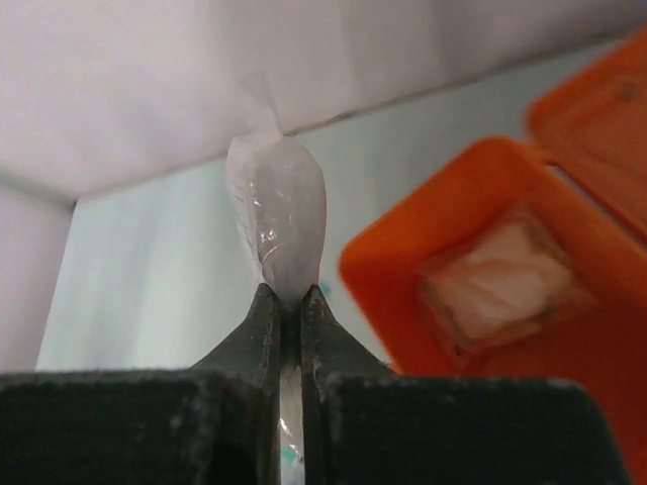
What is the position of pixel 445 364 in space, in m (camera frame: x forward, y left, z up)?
(0.376, -0.103, -0.104)

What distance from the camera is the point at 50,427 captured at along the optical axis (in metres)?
0.030

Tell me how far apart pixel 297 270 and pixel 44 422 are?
9.9 cm

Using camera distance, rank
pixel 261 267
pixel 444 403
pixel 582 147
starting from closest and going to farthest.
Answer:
pixel 444 403 < pixel 261 267 < pixel 582 147

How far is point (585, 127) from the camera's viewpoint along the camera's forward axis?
319 mm

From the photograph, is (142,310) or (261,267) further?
(142,310)

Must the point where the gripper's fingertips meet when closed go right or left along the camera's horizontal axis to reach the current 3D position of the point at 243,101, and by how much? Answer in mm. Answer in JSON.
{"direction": "left", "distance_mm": 89}

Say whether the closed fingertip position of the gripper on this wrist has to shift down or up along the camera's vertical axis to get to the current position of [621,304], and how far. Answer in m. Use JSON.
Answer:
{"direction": "down", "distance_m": 0.029}

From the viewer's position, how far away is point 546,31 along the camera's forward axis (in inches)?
16.37

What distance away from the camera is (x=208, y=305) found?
562 mm

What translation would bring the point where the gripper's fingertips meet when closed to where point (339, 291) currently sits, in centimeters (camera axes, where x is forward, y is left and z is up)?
(32.5, -2.7, -3.5)

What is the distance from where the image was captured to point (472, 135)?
1.503 feet

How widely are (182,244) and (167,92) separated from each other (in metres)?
0.217

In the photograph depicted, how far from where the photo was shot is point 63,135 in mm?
616

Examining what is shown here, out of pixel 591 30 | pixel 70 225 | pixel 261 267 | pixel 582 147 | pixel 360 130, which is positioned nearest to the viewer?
pixel 261 267

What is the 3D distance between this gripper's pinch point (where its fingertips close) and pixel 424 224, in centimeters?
23.6

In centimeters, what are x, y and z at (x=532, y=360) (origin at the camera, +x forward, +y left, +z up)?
(36.3, -16.9, -9.6)

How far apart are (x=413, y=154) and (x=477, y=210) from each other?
12.9 cm

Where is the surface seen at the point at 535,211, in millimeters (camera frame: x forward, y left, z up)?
(380, -178, 26)

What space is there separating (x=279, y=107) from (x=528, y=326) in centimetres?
36.6

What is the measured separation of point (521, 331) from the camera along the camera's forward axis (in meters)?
0.363

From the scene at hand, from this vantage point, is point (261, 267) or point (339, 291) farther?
point (339, 291)

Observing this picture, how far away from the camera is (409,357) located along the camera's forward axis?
0.323m

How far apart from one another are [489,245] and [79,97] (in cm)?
51.0

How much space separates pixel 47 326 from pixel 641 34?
885 millimetres

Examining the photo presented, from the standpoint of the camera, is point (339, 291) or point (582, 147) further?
point (339, 291)

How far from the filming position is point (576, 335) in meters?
0.354
